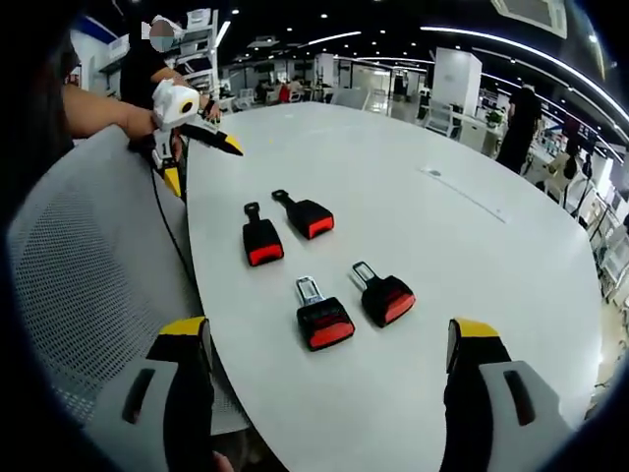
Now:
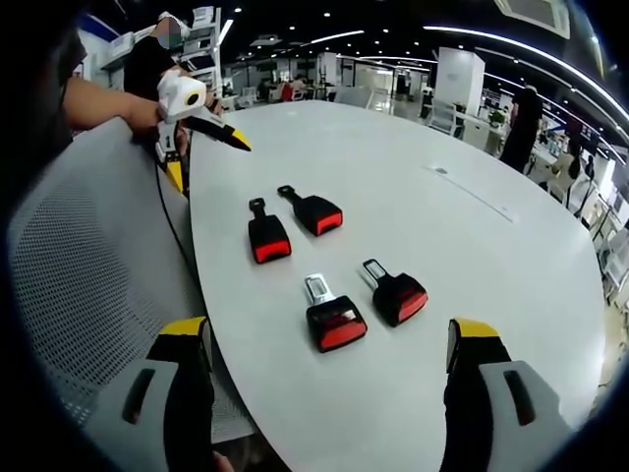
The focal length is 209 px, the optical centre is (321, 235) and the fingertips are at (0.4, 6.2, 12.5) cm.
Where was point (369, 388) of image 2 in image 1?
[358, 387]
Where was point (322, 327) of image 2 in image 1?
[312, 327]
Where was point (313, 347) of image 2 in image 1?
[303, 347]
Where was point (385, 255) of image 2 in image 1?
[375, 257]
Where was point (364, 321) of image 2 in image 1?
[351, 321]
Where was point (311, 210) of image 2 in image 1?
[303, 214]
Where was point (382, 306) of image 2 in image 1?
[370, 307]
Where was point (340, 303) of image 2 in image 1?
[329, 304]
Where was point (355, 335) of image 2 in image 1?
[343, 335]
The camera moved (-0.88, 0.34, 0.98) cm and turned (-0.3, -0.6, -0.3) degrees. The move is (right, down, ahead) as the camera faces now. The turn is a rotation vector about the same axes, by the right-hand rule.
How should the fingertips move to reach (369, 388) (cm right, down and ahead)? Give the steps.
Same point in image 1: (358, 387)
Lens distortion: too large to triangulate
Estimated depth ≈ 15.3 cm
Right of the camera ≈ 4.5 cm
Down from the camera ≈ 14.3 cm
Offset = (right, down, depth) - fingertips = (4.5, 14.3, 15.3) - (0.4, 6.2, 12.5) = (4.1, 8.1, 2.8) cm
If I closed now, would that point be between the fingertips? no
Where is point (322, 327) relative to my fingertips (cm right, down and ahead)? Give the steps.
Same point in image 1: (312, 327)
Lens distortion: small
With the camera's turn undone = (312, 327) rotated by (0.3, 0.6, 0.3) degrees = (314, 326)
Disparity in x = 314 - 322 = -8 px, too small to triangulate
Estimated depth ≈ 18.3 cm
Right of the camera ≈ 0.1 cm
Down from the camera ≈ 8.6 cm
Offset = (right, down, depth) - fingertips = (0.1, 8.6, 18.3) - (0.4, 6.2, 12.5) = (-0.3, 2.4, 5.8) cm
If I closed now, would that point be between the fingertips? no
